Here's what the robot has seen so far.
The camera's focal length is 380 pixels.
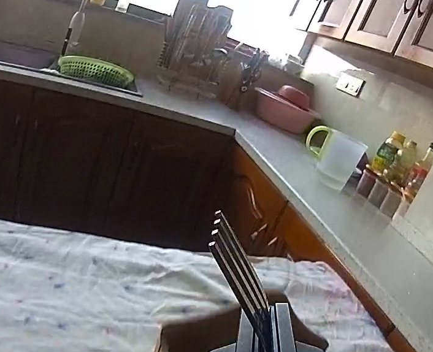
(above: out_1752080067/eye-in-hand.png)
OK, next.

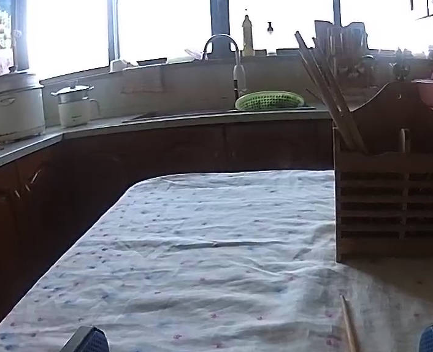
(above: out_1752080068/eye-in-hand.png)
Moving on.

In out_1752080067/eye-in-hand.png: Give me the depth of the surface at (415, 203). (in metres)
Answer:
1.086
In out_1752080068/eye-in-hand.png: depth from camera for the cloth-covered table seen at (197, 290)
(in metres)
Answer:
0.370
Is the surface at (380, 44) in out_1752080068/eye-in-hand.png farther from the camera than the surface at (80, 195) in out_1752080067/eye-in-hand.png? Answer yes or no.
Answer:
yes
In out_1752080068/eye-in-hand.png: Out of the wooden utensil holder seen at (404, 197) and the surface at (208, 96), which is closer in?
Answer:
wooden utensil holder seen at (404, 197)
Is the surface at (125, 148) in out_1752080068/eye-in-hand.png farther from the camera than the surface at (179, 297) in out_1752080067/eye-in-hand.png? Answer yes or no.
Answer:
yes
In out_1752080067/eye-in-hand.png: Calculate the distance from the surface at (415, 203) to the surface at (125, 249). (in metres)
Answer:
0.907
